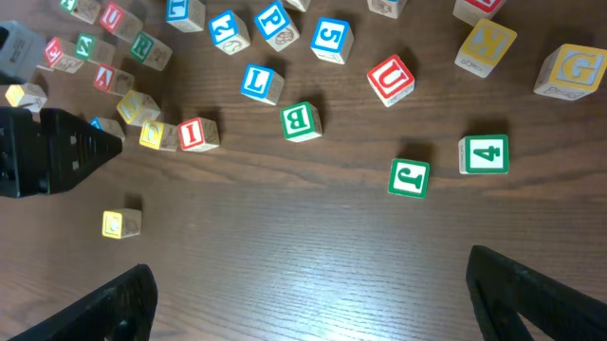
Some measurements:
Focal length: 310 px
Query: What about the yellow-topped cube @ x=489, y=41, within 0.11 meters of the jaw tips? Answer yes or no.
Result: no
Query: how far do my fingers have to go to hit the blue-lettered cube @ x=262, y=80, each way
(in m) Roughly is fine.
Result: left: 0.04 meters, up: 0.02 meters and forward: 0.24 meters
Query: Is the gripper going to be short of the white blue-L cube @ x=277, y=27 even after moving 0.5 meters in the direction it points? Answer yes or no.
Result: no
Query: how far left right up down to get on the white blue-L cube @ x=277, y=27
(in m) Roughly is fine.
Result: left: 0.02 meters and up: 0.07 meters
